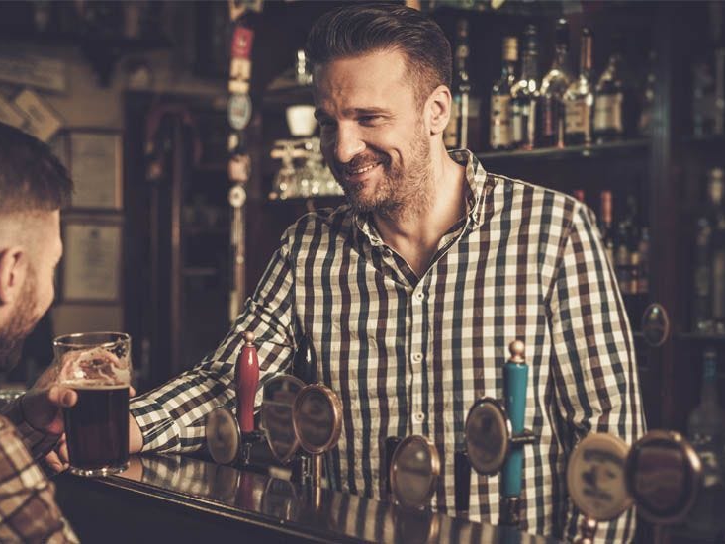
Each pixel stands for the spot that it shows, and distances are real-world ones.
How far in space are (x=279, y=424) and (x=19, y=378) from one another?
360 centimetres

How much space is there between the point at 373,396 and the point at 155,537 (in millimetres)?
495

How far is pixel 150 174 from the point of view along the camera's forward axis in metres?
5.88

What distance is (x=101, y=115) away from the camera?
5907mm

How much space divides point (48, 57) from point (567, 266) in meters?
4.68

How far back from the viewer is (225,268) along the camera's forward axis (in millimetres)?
6309

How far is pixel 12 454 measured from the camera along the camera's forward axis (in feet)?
3.43

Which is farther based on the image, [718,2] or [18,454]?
[718,2]

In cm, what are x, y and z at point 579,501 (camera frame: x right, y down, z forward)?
(24, 26, 116)

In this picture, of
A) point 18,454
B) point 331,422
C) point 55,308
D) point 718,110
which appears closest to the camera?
point 18,454

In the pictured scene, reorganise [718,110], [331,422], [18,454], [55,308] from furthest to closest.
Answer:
[55,308], [718,110], [331,422], [18,454]

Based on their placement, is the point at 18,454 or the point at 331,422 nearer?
the point at 18,454

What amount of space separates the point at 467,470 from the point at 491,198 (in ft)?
2.17

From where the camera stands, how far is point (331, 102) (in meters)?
1.73

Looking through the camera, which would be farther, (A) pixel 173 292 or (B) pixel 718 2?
(A) pixel 173 292

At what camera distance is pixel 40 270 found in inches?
47.7

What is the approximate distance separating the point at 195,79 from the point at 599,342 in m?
4.96

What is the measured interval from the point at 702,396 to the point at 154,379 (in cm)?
346

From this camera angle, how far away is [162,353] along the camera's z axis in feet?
19.4

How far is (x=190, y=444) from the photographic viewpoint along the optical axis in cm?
177

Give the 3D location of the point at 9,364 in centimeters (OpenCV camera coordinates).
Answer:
(-47, 12, 134)

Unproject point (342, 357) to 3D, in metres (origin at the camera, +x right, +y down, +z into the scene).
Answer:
(-0.04, 0.16, 1.88)

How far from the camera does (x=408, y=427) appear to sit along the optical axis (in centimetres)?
182
